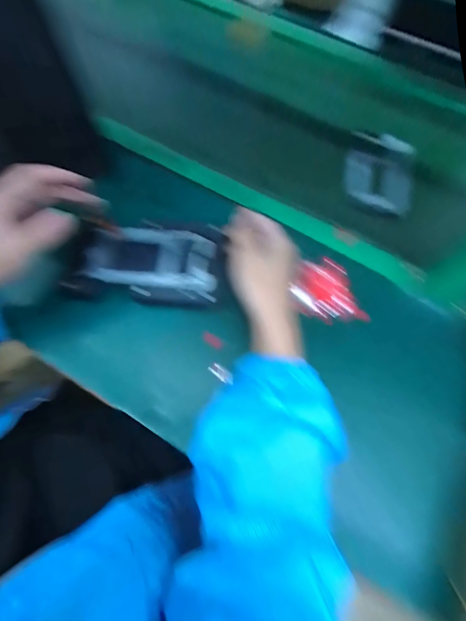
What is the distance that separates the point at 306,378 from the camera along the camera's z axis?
26.1 centimetres

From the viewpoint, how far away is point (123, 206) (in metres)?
0.410

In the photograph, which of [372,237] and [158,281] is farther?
[372,237]

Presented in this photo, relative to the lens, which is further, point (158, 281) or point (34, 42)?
point (34, 42)

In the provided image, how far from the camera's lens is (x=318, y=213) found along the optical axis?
43.9cm

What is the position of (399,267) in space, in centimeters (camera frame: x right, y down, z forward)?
(22.0, -5.8, 39.4)

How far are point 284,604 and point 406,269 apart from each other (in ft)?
1.230

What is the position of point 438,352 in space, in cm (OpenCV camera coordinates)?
(25.9, 5.3, 37.5)

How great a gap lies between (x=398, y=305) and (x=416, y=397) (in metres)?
0.121

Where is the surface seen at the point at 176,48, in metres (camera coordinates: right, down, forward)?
(-0.125, -0.575, 0.649)

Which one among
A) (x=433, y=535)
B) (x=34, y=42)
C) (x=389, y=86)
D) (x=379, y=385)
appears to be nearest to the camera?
(x=433, y=535)

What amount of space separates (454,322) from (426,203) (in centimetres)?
19.8

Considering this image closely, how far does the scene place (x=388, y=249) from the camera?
1.324 feet

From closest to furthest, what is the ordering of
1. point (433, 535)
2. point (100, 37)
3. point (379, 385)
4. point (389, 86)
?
point (433, 535), point (379, 385), point (389, 86), point (100, 37)

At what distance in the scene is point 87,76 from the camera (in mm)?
651

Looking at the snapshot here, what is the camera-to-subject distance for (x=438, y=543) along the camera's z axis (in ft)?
1.039

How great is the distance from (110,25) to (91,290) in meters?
0.630

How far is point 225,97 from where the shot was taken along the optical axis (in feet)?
1.841

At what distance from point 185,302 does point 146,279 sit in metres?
0.055

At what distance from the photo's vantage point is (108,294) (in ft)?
1.173

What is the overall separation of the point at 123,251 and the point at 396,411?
41.0cm

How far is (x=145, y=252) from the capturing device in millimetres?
369

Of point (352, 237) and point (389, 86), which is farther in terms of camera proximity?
point (389, 86)
